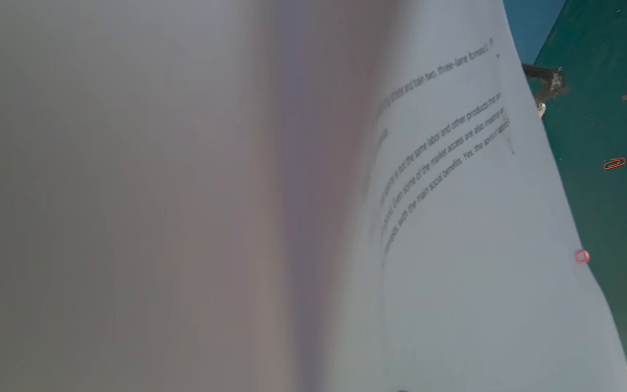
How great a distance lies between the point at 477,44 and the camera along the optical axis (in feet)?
0.44

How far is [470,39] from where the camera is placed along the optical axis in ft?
0.43

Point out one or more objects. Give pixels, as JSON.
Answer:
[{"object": "clip", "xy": [582, 257]}]

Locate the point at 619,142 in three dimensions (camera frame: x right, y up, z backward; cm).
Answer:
(39.2, 6.6, -39.0)

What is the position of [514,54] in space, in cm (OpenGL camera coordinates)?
(8.9, 5.9, -14.6)

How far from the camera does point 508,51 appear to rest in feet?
0.47

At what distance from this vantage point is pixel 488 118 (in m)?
0.13

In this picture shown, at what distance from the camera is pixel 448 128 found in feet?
0.39

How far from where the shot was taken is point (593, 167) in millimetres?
423

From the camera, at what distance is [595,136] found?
432 mm

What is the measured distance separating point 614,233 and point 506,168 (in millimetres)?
381

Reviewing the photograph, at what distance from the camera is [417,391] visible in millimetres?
83
